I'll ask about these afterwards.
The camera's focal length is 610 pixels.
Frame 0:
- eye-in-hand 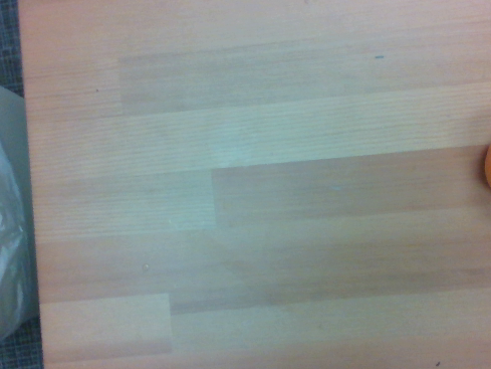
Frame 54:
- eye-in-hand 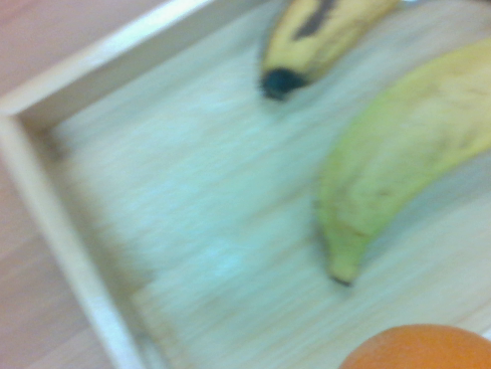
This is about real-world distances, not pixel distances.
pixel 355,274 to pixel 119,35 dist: 13.4 cm.
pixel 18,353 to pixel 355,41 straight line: 19.0 cm.
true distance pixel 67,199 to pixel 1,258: 3.7 cm.
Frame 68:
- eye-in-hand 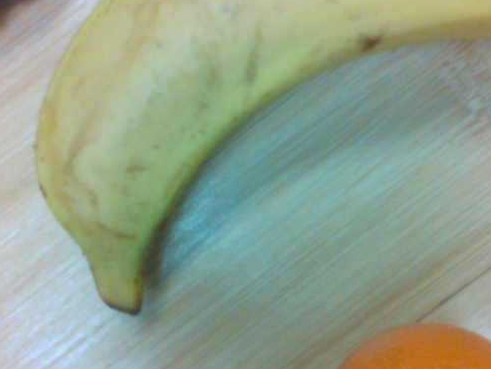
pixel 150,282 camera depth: 17.1 cm.
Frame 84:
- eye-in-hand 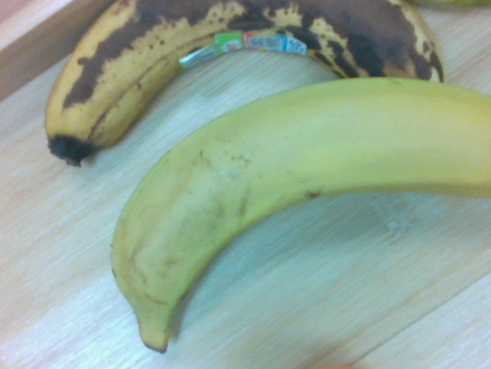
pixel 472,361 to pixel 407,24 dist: 13.1 cm.
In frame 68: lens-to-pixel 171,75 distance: 13.6 cm.
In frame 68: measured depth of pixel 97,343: 16.7 cm.
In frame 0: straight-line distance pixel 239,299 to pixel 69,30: 23.4 cm.
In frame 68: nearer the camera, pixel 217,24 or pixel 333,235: Pixel 217,24.
